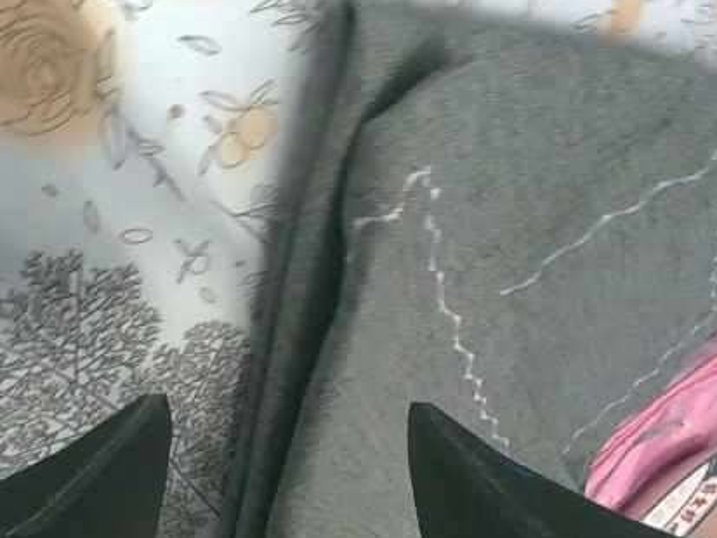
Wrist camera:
From the lens, the surface at 448,459 is about 10.9 centimetres away.
Going straight from the surface at 563,261 to the surface at 219,479 covers 14.5 centimetres.
The surface at 474,254 lies at roughly 22.7 centimetres from the camera.
